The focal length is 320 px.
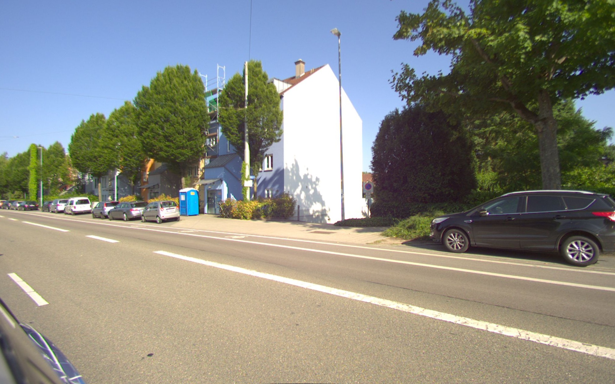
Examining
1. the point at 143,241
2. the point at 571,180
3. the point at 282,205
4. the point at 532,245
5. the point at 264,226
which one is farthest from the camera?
the point at 282,205

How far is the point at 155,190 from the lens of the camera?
3358cm

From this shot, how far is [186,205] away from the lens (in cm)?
2601

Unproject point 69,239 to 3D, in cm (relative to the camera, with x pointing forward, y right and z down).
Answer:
(1177, -861, 175)

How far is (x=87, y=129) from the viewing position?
42.0 m

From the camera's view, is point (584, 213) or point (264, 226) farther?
point (264, 226)

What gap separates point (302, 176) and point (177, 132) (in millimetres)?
11175

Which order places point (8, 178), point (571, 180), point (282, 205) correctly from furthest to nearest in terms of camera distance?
point (8, 178) → point (282, 205) → point (571, 180)

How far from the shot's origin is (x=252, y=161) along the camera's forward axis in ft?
76.0

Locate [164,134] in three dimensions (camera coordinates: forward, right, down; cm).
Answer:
(2690, -1167, -458)

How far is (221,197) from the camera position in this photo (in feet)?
84.4

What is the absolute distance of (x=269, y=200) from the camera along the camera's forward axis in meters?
22.6

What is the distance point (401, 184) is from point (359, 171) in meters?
16.9

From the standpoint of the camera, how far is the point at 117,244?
10.3 metres

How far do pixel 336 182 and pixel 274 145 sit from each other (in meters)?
7.64

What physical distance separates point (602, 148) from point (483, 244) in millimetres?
9997

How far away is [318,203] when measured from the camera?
1098 inches

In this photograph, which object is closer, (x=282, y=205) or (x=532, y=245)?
(x=532, y=245)

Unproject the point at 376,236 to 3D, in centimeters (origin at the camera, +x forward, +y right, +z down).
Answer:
(1277, 294, 175)

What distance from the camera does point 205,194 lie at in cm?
2736

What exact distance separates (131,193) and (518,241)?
43.4 metres

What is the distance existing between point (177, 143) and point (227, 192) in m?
6.27

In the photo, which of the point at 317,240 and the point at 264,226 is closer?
the point at 317,240
